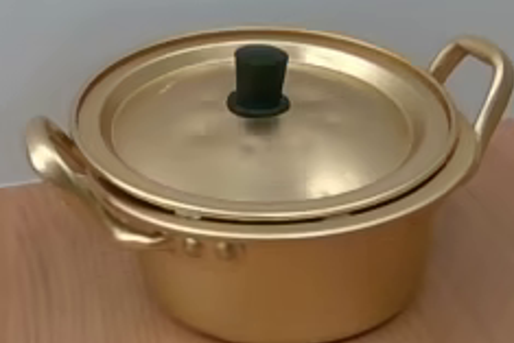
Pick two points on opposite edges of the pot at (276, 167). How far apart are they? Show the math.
True span ≈ 15.3 cm
Opposite edges: (40, 176), (446, 196)
Span in pixels = √((446 - 40)² + (196 - 176)²) = 406 px
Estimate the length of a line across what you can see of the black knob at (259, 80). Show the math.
True span ≈ 3.1 cm
Opposite edges: (259, 44), (259, 116)
Span in pixels = 116 - 44 = 72 px
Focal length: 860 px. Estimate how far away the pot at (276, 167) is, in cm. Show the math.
Depth = focal length × true span / span in pixels = 860 × 15.3 / 406 = 32.4 cm
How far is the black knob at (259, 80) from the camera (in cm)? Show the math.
Depth = focal length × true span / span in pixels = 860 × 3.1 / 72 = 37.0 cm
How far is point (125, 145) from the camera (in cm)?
36.0
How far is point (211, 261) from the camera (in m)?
0.324
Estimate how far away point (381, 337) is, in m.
0.352
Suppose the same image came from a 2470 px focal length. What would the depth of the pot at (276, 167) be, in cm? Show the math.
Depth = focal length × true span / span in pixels = 2470 × 15.3 / 406 = 93.1 cm
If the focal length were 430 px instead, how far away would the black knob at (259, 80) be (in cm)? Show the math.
Depth = focal length × true span / span in pixels = 430 × 3.1 / 72 = 18.5 cm
